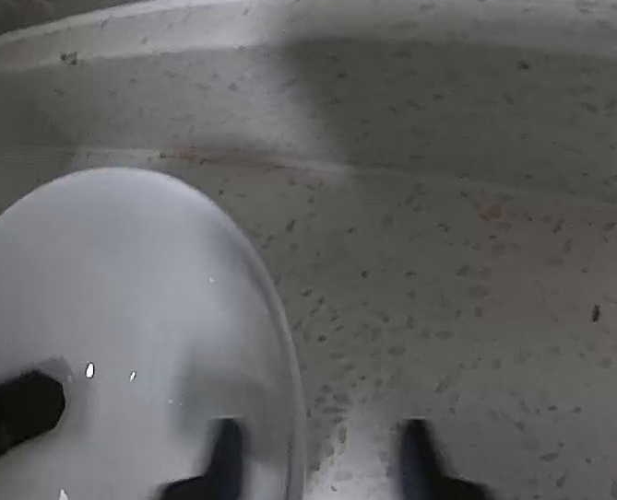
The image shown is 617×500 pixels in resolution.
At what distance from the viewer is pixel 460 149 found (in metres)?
0.126

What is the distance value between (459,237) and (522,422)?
4.7 centimetres

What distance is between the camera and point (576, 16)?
79 mm

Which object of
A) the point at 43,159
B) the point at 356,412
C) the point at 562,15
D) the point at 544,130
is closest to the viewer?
the point at 562,15

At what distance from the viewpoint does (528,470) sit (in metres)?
0.111

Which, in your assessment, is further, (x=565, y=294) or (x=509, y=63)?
(x=565, y=294)

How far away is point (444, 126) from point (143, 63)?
72 millimetres

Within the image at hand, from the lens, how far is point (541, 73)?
9.1cm

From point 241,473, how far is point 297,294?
5.9 cm

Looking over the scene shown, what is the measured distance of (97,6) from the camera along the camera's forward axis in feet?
0.402

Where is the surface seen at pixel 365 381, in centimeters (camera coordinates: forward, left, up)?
(13.3, -1.4, -3.1)

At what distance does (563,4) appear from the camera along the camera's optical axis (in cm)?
7.9

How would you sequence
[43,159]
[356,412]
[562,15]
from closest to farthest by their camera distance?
[562,15] < [356,412] < [43,159]

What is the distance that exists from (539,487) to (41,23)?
170mm

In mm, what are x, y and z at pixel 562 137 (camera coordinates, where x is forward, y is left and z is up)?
(106, -51, 24)

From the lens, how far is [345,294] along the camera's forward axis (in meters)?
0.143

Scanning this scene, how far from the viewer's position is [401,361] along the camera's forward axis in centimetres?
13.2

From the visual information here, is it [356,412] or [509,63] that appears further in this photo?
[356,412]

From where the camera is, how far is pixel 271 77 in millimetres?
121

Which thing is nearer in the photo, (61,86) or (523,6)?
(523,6)

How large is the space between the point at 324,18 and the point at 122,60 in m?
0.057

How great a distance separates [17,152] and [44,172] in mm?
26

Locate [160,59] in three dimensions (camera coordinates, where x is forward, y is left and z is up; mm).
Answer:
(125, 35, 45)
